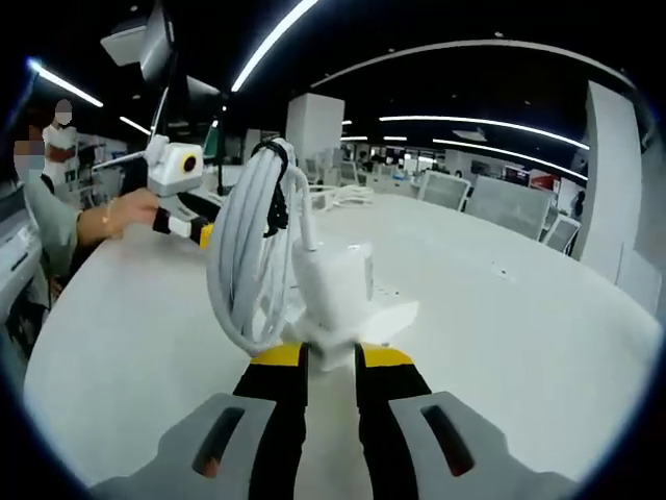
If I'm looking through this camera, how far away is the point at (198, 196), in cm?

26.3 cm.

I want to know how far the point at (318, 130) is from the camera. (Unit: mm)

4426 mm.

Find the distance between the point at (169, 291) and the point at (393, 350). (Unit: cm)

20.1 cm.

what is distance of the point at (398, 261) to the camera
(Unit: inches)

11.1 in.

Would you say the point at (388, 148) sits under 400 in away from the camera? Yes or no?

Yes.

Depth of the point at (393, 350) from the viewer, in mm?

95 mm.

